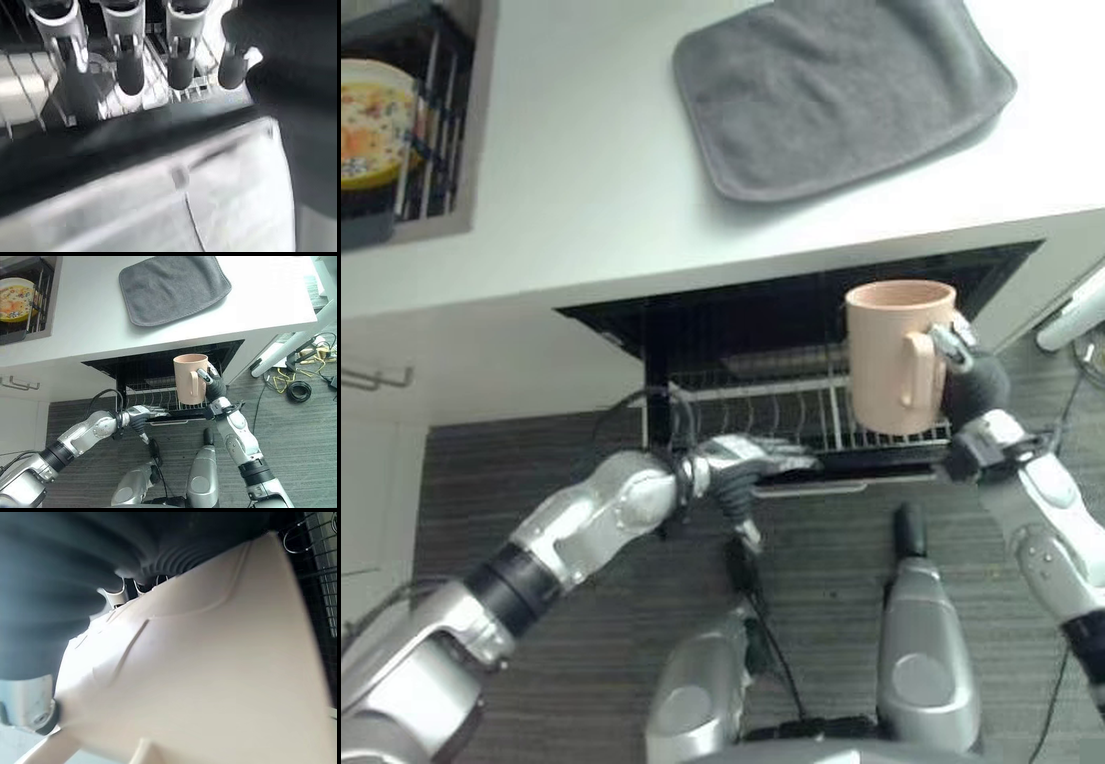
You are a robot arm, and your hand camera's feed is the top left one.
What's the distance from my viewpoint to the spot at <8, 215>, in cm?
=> 9.0 cm
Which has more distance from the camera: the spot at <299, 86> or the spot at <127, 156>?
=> the spot at <127, 156>
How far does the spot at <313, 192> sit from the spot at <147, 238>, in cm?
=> 70.7 cm
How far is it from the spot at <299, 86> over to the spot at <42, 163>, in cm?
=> 7.5 cm
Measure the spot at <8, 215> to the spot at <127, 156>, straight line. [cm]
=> 4.1 cm
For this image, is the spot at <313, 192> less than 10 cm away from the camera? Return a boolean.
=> true
